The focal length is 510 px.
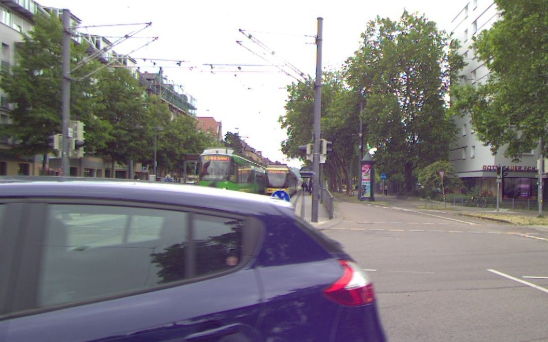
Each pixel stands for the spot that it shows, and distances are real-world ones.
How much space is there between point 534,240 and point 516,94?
23928 mm

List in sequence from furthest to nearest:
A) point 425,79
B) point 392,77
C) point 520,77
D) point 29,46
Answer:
point 392,77
point 425,79
point 29,46
point 520,77

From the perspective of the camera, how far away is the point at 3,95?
44.3 m

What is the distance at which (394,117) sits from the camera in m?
55.2

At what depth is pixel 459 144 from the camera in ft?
199

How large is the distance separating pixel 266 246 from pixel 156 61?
18910 millimetres

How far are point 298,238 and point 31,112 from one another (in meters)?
39.7

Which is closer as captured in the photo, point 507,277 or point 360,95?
point 507,277

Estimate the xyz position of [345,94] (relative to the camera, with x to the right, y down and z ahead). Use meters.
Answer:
(9.27, -9.44, 65.02)

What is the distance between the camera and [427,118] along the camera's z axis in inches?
2265

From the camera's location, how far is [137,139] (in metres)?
54.2

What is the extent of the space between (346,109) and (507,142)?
83.6ft

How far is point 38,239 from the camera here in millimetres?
1993

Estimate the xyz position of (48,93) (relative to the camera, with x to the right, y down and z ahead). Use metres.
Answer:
(-16.50, -5.50, 40.09)

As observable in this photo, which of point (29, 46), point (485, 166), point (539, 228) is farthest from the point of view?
point (485, 166)

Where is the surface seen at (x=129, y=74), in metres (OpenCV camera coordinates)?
(-15.17, -9.92, 56.66)

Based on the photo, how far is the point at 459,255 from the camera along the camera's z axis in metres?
10.3

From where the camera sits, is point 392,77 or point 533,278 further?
point 392,77

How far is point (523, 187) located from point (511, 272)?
5138 centimetres

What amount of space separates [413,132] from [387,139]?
936 cm

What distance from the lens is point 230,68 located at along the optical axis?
21.4 meters

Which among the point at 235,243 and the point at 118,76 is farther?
the point at 118,76

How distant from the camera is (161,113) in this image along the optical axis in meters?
72.2
